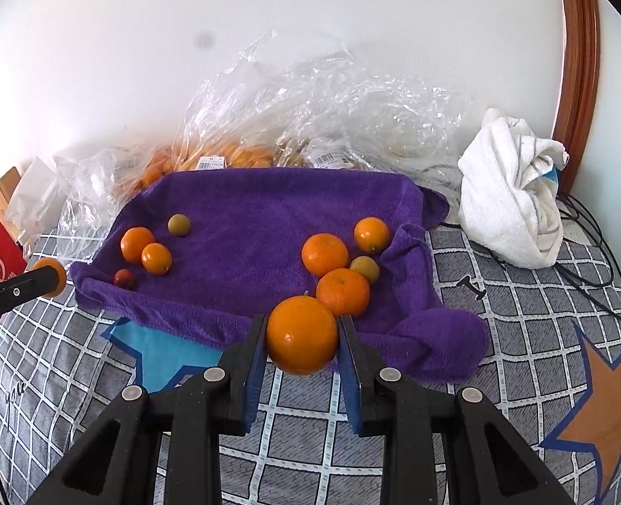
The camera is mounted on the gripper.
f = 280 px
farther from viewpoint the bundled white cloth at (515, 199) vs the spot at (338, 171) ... The spot at (338, 171)
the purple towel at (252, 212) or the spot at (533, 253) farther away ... The purple towel at (252, 212)
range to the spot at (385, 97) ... 31 cm
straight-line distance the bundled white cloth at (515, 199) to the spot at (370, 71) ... 28 cm
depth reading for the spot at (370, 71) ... 34 cm
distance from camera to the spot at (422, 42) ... 30 cm
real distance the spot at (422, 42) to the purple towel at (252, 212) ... 36 cm
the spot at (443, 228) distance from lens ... 28 cm
